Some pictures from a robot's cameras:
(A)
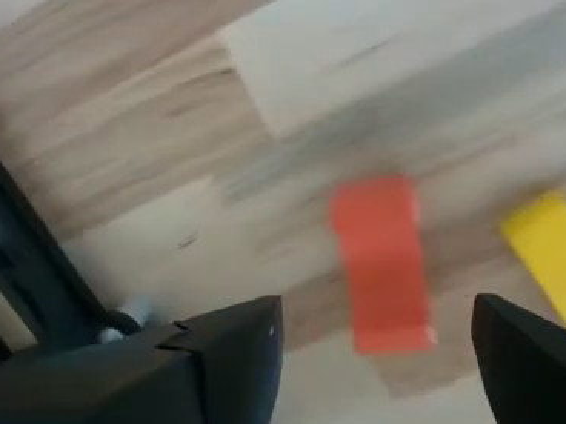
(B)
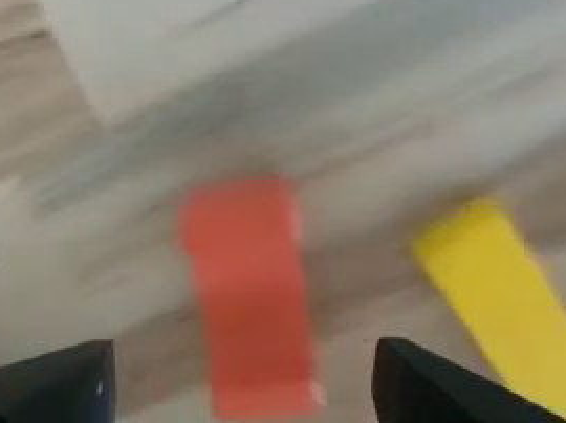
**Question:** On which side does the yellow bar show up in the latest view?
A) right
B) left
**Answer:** A

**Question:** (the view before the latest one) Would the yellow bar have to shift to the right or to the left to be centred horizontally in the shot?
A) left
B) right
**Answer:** A

